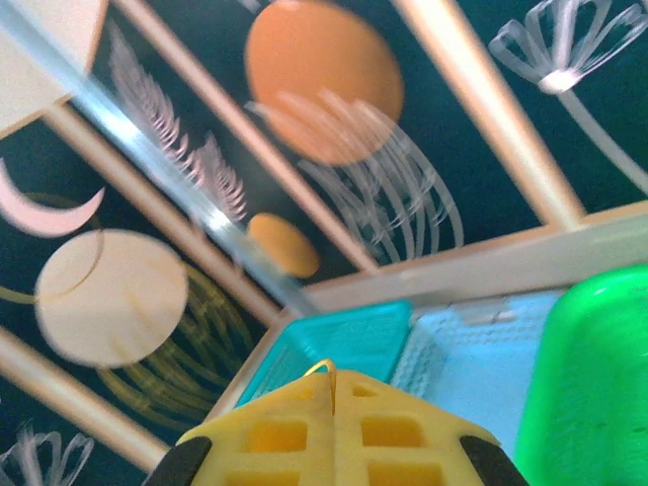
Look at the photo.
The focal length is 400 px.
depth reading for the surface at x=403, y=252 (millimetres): 676
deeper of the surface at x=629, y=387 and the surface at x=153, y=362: surface at x=153, y=362
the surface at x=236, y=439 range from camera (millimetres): 64
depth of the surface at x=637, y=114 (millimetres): 373
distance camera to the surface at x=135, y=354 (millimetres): 738
